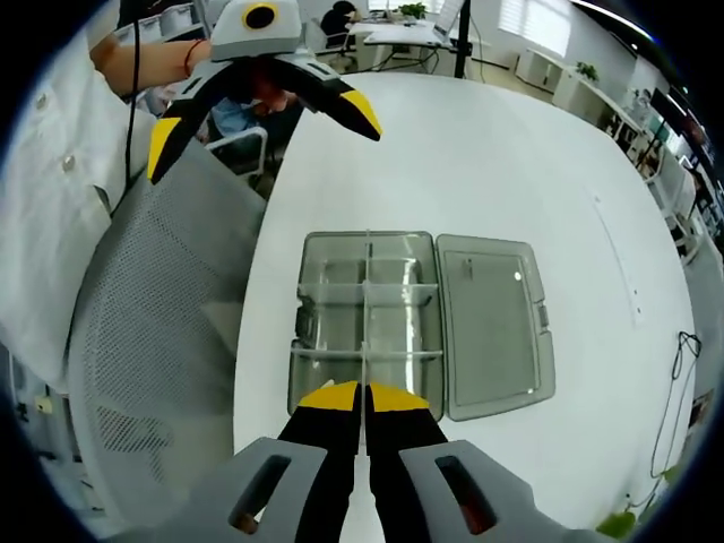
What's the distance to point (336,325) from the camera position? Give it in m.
Approximately 0.223 m.
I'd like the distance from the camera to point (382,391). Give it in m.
It's roughly 0.100 m from the lens.
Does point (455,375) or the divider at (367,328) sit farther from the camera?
The divider at (367,328), it's more distant.
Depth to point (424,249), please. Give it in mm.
Close to 217 mm.
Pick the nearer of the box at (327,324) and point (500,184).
Closer: the box at (327,324)
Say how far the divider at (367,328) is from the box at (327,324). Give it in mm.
About 38 mm.
